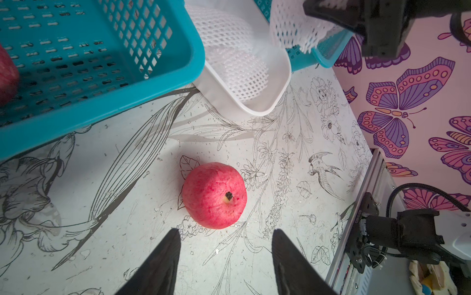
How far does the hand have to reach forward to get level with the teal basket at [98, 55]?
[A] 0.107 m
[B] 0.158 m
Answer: B
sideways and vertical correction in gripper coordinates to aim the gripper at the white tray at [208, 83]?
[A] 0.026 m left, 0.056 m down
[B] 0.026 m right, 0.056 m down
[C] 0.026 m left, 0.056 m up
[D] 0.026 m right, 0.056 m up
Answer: C
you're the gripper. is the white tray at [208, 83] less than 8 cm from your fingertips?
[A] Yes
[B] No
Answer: B
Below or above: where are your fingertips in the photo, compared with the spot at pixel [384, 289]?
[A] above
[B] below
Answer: A
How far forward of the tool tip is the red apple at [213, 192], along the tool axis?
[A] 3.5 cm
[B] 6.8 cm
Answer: B
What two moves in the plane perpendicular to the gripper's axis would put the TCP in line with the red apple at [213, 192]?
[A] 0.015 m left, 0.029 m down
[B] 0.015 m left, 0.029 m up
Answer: A
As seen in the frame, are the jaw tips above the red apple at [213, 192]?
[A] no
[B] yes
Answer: A
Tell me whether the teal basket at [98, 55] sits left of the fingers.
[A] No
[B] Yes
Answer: B
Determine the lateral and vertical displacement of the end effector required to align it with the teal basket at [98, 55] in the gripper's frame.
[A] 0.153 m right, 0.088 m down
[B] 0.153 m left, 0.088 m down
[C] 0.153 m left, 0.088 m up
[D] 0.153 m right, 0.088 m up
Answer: C
